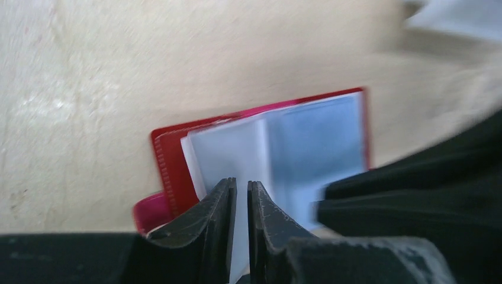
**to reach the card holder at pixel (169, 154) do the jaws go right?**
Nope

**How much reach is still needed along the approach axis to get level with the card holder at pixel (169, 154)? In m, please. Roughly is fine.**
0.02 m

